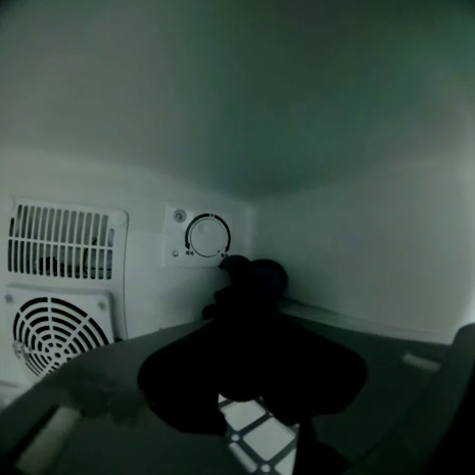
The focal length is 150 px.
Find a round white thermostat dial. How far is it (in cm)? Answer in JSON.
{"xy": [209, 238], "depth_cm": 13.9}
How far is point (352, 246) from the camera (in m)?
0.092
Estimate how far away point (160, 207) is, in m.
0.112
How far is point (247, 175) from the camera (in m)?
0.116
